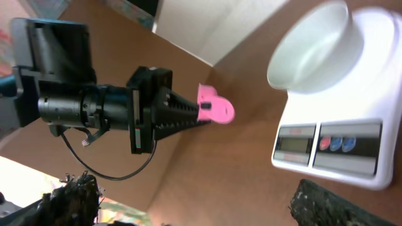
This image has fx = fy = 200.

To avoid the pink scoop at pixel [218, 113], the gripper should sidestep left.
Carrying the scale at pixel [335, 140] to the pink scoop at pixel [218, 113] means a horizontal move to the left in the frame.
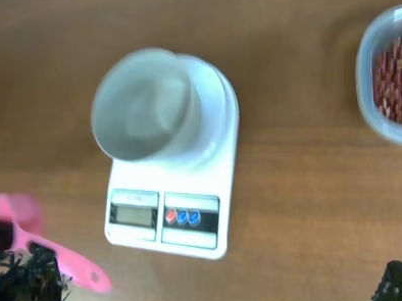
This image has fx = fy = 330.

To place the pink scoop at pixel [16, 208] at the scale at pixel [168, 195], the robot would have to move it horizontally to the right in the image.
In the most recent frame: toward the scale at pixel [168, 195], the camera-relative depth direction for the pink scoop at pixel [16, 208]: farther
